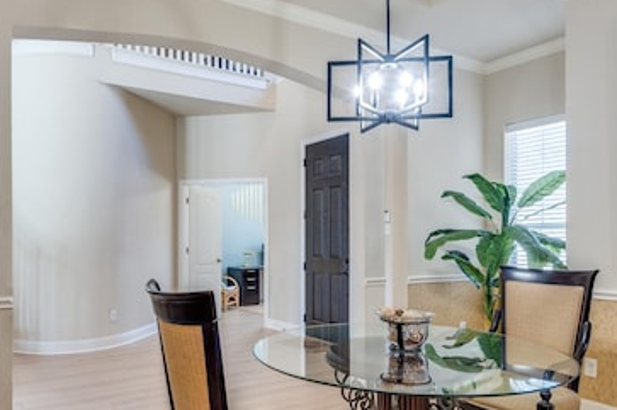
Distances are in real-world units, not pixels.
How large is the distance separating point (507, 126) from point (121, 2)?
3.54m

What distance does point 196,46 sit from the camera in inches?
138

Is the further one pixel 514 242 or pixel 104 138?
pixel 104 138

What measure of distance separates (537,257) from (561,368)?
6.50 feet

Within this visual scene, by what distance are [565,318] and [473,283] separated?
1.91m

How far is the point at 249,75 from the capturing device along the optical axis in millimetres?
6836

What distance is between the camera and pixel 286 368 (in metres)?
2.09

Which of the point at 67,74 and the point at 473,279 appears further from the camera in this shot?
the point at 67,74

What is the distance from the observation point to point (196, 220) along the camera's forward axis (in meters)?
7.34

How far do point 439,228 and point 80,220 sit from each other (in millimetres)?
3755

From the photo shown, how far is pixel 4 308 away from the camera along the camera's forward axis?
2729 millimetres

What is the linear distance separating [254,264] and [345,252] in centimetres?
483

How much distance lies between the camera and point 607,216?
3.48 m

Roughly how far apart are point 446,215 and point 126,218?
143 inches

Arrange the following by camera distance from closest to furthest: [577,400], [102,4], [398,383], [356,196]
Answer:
[398,383]
[577,400]
[102,4]
[356,196]

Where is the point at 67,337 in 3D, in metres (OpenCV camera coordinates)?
(-2.56, 1.40, 5.37)

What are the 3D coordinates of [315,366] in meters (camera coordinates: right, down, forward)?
(0.03, 0.67, 2.15)

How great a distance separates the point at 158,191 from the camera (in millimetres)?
6845

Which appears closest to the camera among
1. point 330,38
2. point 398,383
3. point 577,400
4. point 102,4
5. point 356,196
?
point 398,383

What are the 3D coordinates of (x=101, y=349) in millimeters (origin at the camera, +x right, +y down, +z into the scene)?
(-2255, 1569, 5522)

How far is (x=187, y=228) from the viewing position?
23.6 ft

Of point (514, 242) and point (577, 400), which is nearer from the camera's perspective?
point (577, 400)

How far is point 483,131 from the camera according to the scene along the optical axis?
5.18 m
